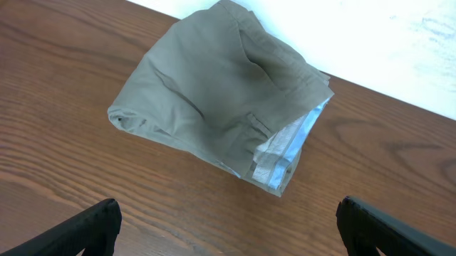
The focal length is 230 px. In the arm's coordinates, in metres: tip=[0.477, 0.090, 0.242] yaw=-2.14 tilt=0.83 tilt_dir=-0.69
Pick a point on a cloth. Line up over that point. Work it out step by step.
Cloth: at (224, 96)
Where the gripper would land: (203, 213)
Gap right in the picture ≈ 0.021 m
Gap up in the picture ≈ 0.169 m
Picture right, in the arm's axes = (cos(yaw), sin(yaw)) = (cos(-2.14), sin(-2.14)) = (-0.539, -0.842)
Picture up, in the arm's axes = (-sin(yaw), cos(yaw)) = (0.842, -0.539)
Move = gap right · picture right + gap up · picture up = 0.021 · (-0.539, -0.842) + 0.169 · (0.842, -0.539) = (0.131, -0.109) m
Target = tip + move = (0.477, 0.090) + (0.131, -0.109) = (0.608, -0.019) m
Length of the move = √(0.131² + (-0.109)²) = 0.170 m
Lined up before moving (within 0.02 m)? 0.170 ≥ 0.02, so no
